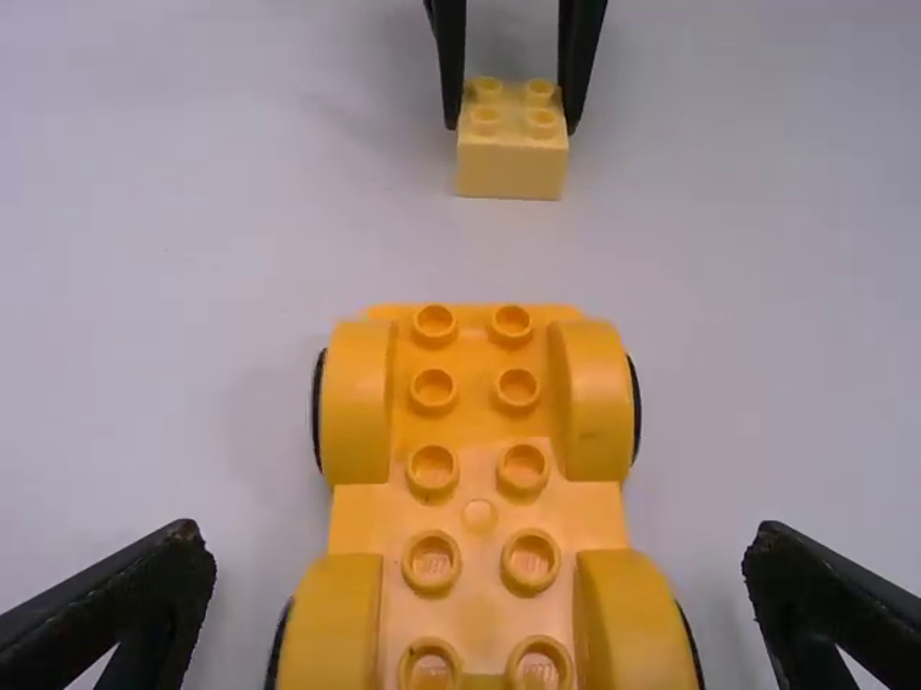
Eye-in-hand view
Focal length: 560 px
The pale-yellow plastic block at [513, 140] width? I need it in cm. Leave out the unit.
3.2

